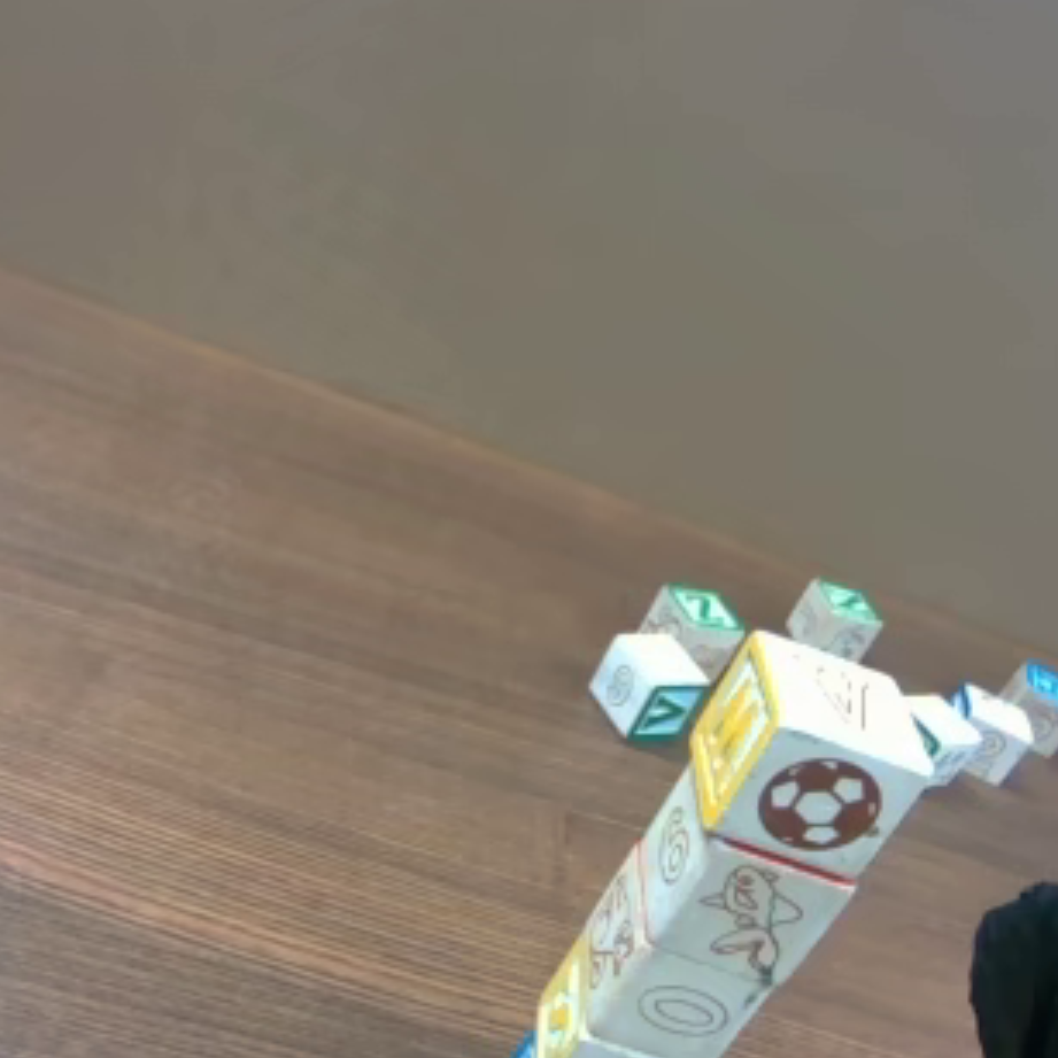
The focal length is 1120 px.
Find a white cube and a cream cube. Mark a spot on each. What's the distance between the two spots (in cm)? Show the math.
White cube: at (832, 622), depth ≈ 53.8 cm
Cream cube: at (649, 684), depth ≈ 42.7 cm
Gap in the image plane ≈ 10.7 cm
Depth gap = 53.8 − 42.7 = 11.1 cm
Straight-line distance = √(gap in the image plane² + depth gap²) = √(10.7² + 11.1²) = 15.4 cm
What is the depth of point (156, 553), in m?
0.428
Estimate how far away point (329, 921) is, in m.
0.311
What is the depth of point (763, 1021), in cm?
33.8
